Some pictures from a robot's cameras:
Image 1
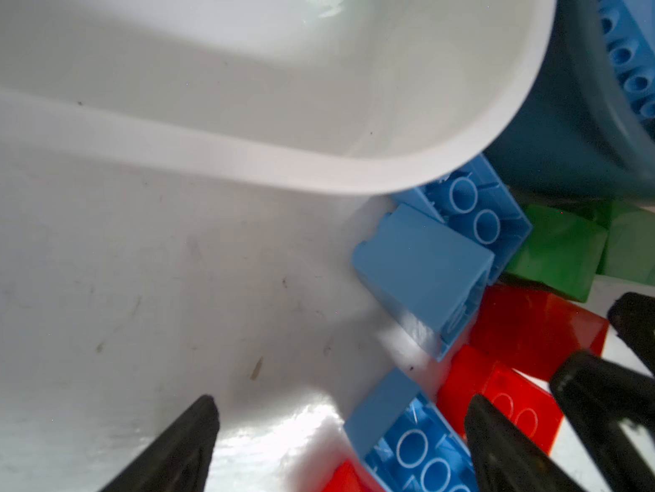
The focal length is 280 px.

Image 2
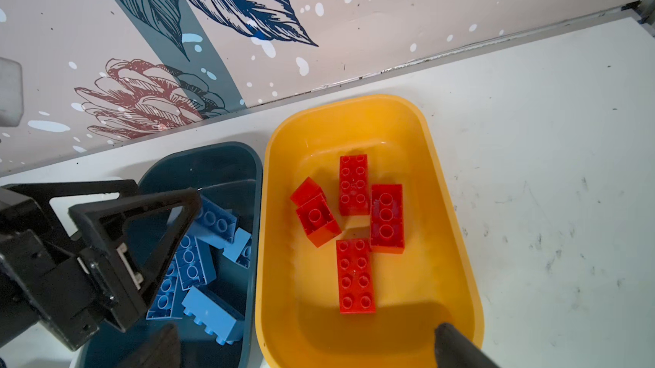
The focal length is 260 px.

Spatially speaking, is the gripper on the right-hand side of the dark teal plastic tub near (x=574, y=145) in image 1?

no

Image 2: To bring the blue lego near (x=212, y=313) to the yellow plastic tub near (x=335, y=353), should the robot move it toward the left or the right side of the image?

right

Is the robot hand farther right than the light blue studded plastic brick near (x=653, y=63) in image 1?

no

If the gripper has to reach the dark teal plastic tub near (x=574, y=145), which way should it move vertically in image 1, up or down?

up

